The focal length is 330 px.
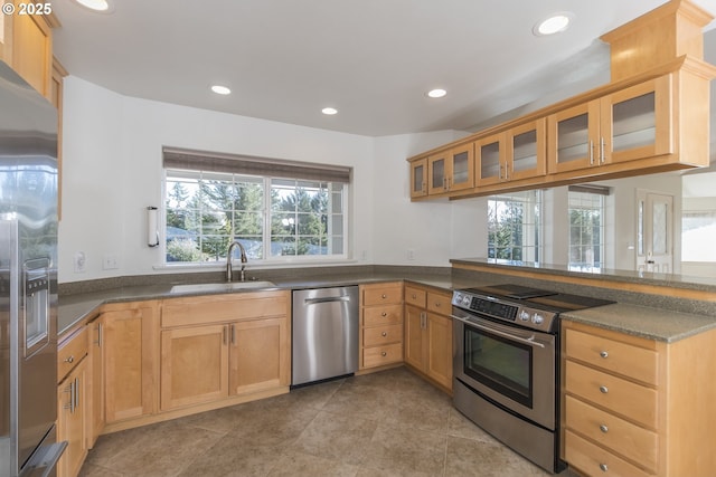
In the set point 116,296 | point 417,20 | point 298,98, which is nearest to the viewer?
point 417,20

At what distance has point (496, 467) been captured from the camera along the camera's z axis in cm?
186

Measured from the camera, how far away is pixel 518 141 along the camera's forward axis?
95.3 inches

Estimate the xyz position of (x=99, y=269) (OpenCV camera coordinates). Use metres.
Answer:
(-1.97, 0.24, 2.49)

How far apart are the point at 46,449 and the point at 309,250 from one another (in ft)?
8.62

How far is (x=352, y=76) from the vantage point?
7.78 ft

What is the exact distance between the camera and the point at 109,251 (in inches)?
101

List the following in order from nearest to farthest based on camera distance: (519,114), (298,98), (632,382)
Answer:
1. (632,382)
2. (298,98)
3. (519,114)

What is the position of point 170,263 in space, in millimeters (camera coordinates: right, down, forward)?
(-1681, 221, 2936)

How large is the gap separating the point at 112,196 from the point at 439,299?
2767 millimetres

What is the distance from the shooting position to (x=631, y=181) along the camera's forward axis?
5207mm

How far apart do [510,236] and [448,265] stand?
1.45 m

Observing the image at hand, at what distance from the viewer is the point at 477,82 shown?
8.04ft

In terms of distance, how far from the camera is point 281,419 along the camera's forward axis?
235 cm

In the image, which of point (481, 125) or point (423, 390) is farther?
point (481, 125)

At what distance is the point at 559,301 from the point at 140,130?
11.3ft

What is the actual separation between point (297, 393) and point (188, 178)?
2.16m

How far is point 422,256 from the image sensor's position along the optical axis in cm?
362

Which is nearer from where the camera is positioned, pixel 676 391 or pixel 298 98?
pixel 676 391

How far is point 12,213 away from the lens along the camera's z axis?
2.91 ft

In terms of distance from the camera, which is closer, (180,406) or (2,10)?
(2,10)

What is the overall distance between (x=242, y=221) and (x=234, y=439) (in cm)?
188

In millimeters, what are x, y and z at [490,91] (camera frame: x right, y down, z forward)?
(1048, -1167, 2586)
